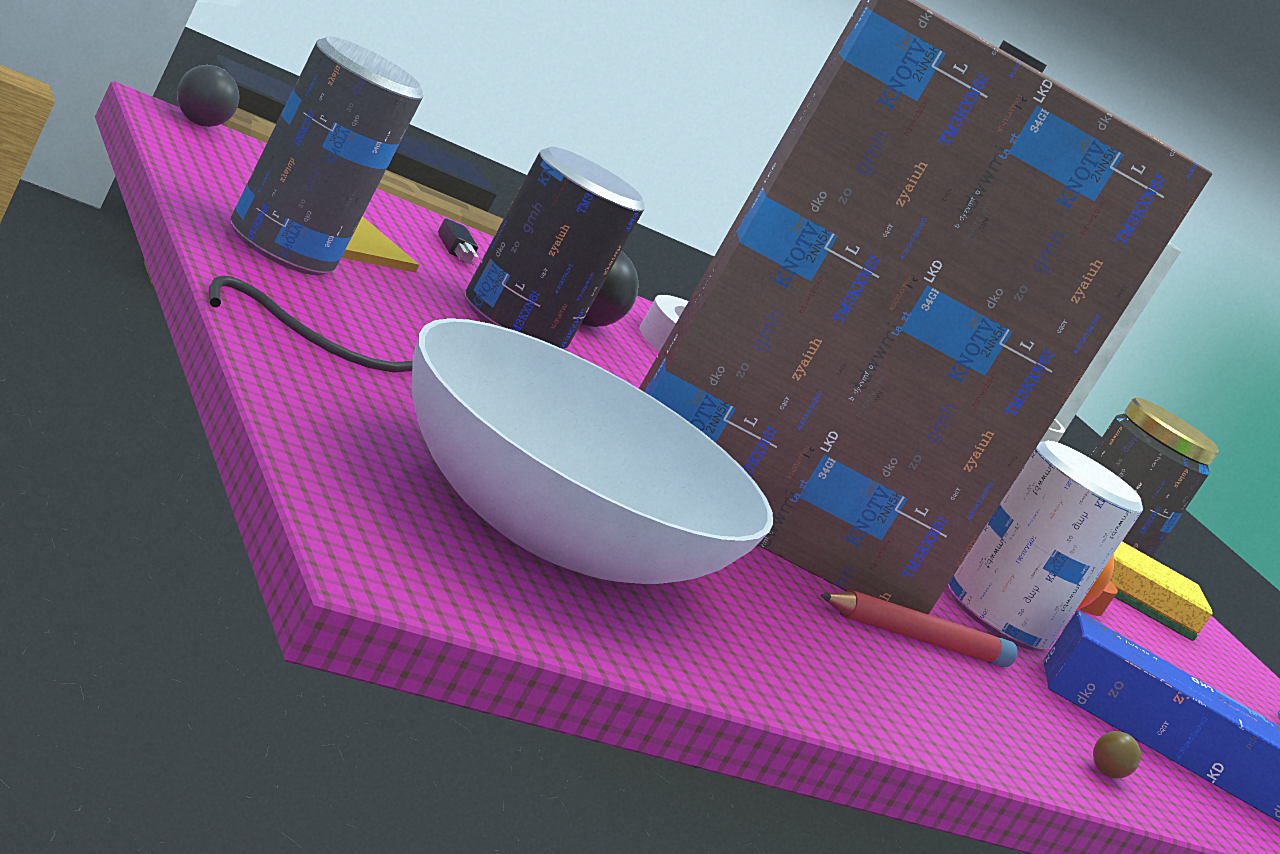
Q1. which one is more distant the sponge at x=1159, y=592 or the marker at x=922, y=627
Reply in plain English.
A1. The farther one is the sponge.

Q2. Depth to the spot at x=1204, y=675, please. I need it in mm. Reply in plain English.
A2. It's roughly 1322mm from the lens.

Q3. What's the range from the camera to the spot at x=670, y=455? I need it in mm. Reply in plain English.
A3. 997mm or so.

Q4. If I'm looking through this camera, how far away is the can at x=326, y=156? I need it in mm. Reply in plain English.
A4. Estimated at 1059mm.

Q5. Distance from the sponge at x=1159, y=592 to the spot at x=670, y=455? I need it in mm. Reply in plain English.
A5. It's about 537mm.

